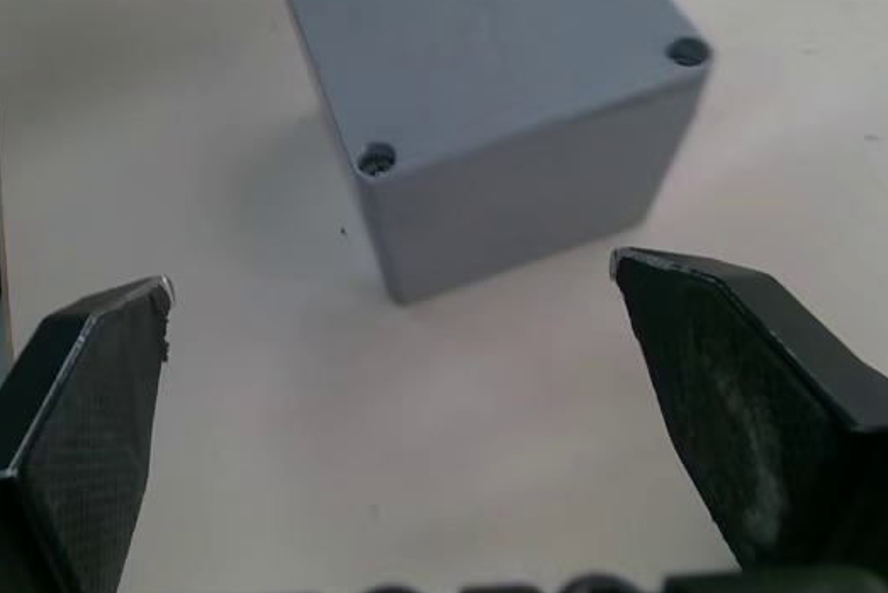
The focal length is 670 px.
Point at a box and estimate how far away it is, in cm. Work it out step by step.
Location: (508, 72)
Edges: (332, 127), (677, 8)
Size in pixels = √((677 - 332)² + (127 - 8)²) = 365 px
Real size ≈ 7.0 cm
Distance = focal length × real size / size in pixels = 670 × 7.0 / 365 = 12.8 cm
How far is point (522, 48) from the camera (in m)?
0.130
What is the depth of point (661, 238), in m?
0.164
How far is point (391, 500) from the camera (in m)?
0.146
